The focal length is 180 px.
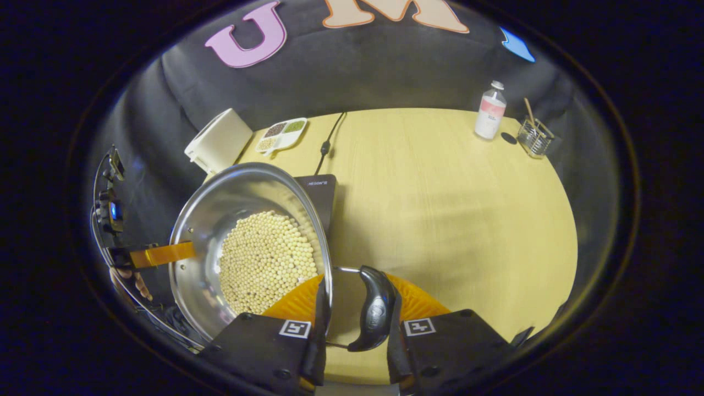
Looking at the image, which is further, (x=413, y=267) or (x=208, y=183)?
(x=413, y=267)

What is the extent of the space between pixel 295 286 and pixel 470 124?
591 mm

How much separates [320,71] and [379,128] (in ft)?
0.820

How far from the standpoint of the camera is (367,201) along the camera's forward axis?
322 millimetres

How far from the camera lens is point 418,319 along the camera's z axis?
6.4 cm

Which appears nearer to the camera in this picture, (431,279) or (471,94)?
(431,279)

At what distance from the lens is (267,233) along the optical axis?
21.0cm

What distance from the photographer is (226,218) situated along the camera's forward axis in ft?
0.711

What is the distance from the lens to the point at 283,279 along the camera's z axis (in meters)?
0.178

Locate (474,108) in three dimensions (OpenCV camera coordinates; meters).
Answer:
(0.404, -0.353, 0.399)

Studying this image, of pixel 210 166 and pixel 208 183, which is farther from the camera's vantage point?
pixel 210 166

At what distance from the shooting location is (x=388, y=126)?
16.67 inches

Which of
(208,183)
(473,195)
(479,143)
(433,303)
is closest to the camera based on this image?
(433,303)

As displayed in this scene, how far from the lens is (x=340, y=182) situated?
35.5 cm

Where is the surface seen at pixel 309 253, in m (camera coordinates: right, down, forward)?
(-0.048, 0.064, 0.183)

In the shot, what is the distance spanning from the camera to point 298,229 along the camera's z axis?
0.199m

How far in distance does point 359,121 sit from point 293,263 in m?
0.450

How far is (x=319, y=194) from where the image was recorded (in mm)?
274

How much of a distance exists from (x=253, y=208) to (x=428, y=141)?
15.56 inches

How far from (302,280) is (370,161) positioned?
29.5 cm

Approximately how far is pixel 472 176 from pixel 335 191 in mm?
280

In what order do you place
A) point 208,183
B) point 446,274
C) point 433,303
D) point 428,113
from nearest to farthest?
point 433,303
point 208,183
point 446,274
point 428,113

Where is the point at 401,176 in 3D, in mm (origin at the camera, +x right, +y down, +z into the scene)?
(97, -58, 335)
